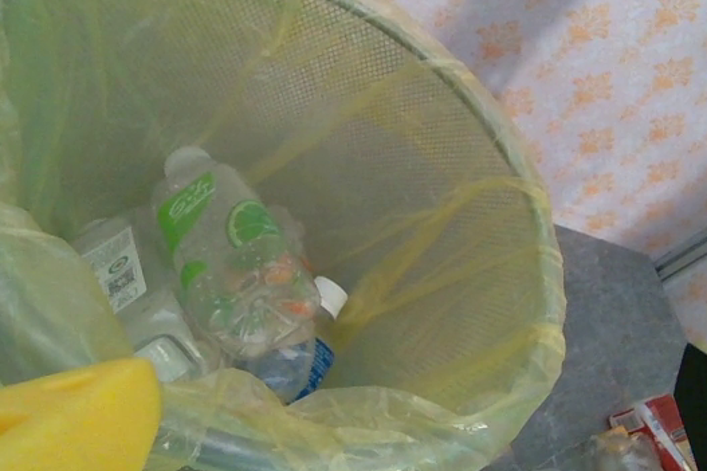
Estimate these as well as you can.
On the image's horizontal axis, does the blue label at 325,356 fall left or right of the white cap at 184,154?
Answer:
right
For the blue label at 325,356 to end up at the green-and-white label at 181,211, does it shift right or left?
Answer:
left
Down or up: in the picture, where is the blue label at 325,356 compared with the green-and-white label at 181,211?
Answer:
down
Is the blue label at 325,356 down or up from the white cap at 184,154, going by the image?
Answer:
down
